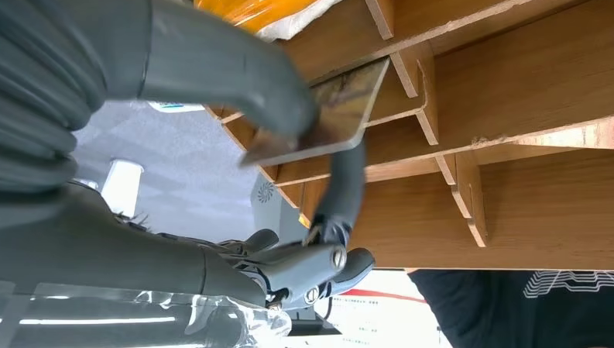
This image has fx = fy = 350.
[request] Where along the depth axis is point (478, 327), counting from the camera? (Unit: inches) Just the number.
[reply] 26.6
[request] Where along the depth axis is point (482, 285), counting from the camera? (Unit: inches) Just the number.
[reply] 27.2
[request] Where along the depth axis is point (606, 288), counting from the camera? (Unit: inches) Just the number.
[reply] 24.1
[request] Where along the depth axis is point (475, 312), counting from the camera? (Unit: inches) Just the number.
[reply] 26.7
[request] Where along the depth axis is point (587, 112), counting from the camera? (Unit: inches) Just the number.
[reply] 4.7
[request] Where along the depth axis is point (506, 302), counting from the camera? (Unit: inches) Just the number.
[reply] 26.4
